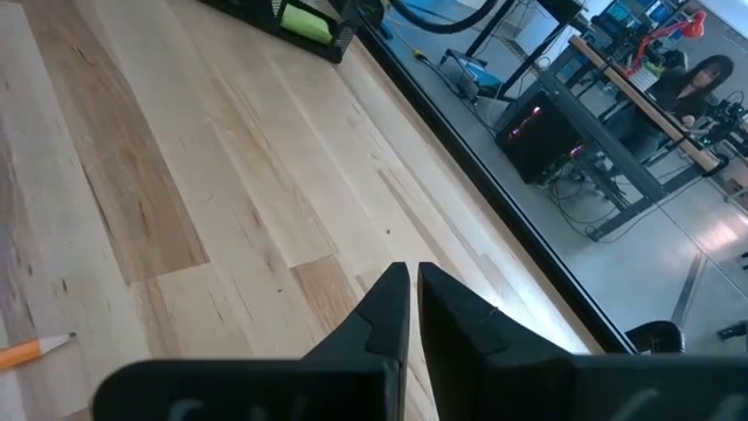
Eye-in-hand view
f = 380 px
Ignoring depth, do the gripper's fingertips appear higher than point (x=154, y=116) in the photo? No
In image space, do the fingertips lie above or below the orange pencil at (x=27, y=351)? Above
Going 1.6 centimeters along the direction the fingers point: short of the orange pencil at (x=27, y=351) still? Yes
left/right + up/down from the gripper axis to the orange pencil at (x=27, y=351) Left by 15.5 centimeters and down by 5.1 centimeters
